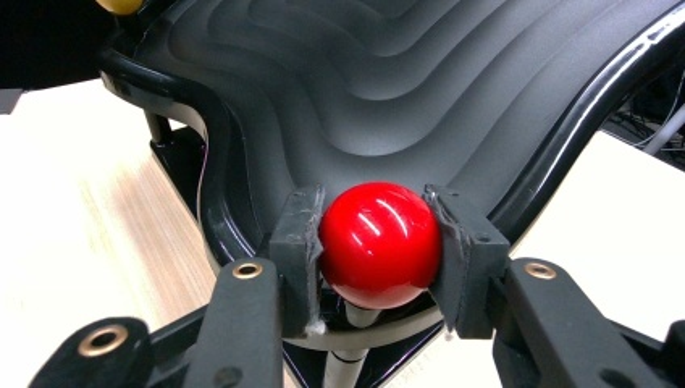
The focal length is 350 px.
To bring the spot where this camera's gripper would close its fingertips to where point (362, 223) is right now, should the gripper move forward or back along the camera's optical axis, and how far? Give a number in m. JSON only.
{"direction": "back", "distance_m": 0.026}

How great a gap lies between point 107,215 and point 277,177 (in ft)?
0.574

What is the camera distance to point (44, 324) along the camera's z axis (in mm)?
202

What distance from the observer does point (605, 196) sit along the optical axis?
0.331 meters

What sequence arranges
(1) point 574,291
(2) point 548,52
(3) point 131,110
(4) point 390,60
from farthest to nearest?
(3) point 131,110 > (4) point 390,60 > (2) point 548,52 > (1) point 574,291

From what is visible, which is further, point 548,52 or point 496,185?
point 548,52

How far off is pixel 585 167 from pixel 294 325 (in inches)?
15.36

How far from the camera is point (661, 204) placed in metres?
0.331

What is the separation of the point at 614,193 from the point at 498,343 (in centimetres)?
35.2

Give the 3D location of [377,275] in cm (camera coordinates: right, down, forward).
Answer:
(0.8, 1.9, 8.2)

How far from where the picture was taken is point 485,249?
0.074 metres

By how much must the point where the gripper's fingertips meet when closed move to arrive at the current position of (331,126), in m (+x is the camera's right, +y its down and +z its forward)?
(-0.014, -0.039, 0.061)

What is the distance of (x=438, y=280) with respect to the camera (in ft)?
0.297

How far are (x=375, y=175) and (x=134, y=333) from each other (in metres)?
0.114

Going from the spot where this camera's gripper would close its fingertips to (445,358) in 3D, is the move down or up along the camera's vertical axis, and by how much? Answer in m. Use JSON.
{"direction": "down", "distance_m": 0.092}

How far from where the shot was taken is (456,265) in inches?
3.17

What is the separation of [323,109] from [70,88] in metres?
0.354

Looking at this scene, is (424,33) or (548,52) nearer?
(548,52)

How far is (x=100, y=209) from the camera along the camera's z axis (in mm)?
265

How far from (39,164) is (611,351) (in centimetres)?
38.2

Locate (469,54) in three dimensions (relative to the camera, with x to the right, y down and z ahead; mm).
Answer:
(62, -67, 169)

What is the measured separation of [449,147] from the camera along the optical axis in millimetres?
153

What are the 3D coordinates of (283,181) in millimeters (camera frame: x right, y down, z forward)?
(-27, -6, 163)

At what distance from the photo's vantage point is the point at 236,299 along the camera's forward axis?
0.062m

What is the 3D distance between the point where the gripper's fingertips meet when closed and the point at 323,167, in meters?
0.058

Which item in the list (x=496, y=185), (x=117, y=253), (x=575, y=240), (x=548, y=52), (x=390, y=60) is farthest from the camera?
(x=575, y=240)

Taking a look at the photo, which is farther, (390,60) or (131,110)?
(131,110)
